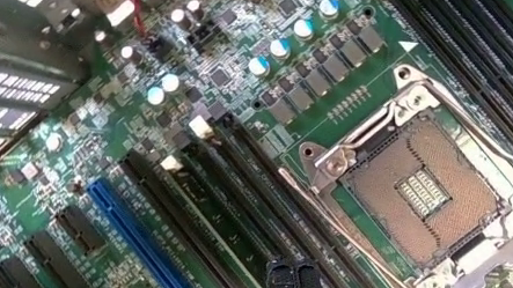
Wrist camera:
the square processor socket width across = 48 mm
